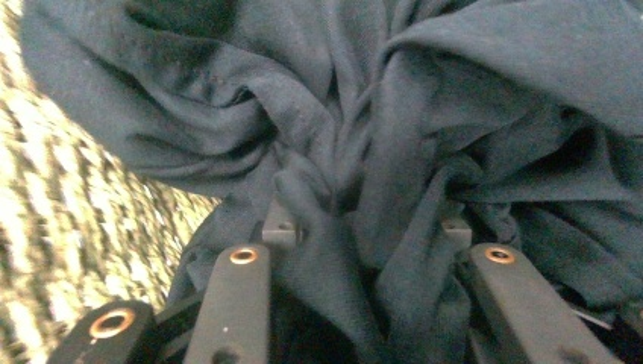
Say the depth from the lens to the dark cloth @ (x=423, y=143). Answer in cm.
~7.9 cm.

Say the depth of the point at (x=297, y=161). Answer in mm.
~97 mm.

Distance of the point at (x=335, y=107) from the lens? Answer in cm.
~10.1 cm.

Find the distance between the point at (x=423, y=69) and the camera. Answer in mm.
~78 mm.

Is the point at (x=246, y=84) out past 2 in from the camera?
Yep.

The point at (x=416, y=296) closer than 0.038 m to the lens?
Nope.

